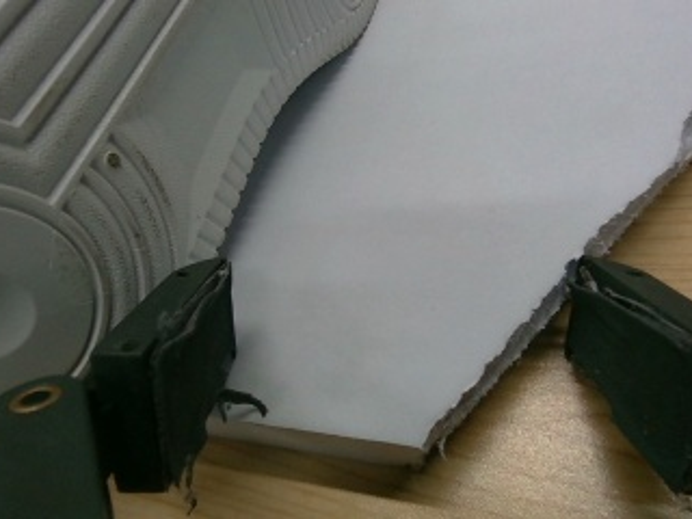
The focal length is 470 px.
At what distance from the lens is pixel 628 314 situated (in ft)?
0.228

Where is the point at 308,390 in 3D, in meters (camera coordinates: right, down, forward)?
(-0.008, 0.027, 0.097)

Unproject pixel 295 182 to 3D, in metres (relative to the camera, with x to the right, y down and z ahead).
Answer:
(-0.015, -0.022, 0.136)

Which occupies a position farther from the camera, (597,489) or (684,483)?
(597,489)

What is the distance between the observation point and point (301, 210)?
5.06 inches

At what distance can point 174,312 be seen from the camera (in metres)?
0.072

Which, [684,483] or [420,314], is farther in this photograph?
[420,314]

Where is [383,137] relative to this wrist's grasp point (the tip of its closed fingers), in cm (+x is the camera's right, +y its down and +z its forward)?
(-0.1, -4.2, 2.4)

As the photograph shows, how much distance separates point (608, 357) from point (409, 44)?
0.417 ft

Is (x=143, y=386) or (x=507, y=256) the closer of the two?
(x=143, y=386)

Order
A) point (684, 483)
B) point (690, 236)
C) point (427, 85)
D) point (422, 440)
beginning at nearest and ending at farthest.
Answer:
point (684, 483), point (422, 440), point (690, 236), point (427, 85)

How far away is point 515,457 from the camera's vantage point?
0.095 meters

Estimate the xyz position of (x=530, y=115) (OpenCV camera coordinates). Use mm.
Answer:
(49, -38, 124)

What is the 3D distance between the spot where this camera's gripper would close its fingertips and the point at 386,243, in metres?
0.011

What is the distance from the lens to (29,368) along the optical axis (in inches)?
3.04

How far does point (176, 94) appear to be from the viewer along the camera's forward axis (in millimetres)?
99

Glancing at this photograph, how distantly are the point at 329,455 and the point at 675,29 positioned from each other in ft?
0.473

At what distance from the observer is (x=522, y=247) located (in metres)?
0.101

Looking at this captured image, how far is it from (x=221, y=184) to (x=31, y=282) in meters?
0.048

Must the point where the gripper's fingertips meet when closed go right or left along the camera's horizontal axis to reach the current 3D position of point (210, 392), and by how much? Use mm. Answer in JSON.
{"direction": "left", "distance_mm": 35}

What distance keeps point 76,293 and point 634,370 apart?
91 millimetres

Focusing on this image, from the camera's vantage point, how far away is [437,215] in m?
0.114

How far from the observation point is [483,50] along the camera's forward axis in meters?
0.148

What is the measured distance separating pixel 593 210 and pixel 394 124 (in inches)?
2.45

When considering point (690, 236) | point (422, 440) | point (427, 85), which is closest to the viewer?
point (422, 440)

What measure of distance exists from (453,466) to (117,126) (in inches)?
3.67

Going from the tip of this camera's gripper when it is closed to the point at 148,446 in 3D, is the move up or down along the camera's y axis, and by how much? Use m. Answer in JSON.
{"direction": "down", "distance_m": 0.019}
